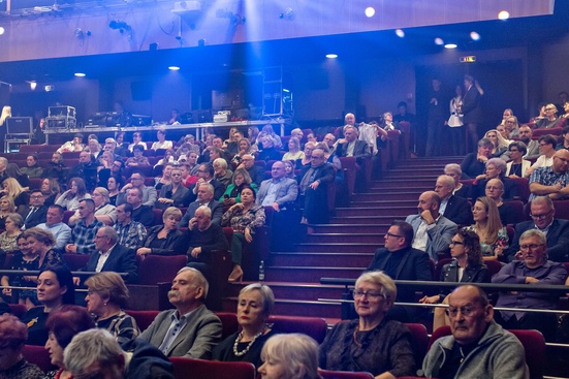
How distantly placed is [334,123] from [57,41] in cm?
498

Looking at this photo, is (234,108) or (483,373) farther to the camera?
(234,108)

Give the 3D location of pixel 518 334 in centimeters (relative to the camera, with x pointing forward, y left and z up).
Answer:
(262, -85, -53)

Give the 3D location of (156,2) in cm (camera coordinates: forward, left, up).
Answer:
(1175, 209, 304)

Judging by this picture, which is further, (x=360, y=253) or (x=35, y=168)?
(x=35, y=168)

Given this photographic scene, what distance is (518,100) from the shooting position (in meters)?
11.9

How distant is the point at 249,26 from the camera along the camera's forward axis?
11.3 meters

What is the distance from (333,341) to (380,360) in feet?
0.91

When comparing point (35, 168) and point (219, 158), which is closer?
point (219, 158)

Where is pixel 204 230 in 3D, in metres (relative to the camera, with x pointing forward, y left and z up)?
(5.09, 0.56, -0.29)

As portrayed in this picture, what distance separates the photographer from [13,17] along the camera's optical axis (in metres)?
12.6

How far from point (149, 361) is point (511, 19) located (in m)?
8.71

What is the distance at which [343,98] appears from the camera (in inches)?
512

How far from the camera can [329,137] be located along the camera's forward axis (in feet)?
26.9

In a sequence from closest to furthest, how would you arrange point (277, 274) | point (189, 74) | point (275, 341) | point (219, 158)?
point (275, 341)
point (277, 274)
point (219, 158)
point (189, 74)

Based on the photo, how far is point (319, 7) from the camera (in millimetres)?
10848

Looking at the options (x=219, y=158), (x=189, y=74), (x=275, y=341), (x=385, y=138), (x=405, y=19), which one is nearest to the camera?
(x=275, y=341)

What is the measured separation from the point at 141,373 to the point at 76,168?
253 inches

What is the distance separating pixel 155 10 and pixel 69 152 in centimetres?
296

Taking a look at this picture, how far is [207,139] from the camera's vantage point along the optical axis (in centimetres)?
871

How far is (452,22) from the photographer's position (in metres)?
10.1

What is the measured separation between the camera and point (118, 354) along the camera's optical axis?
229 cm

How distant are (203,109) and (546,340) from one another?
9.91m
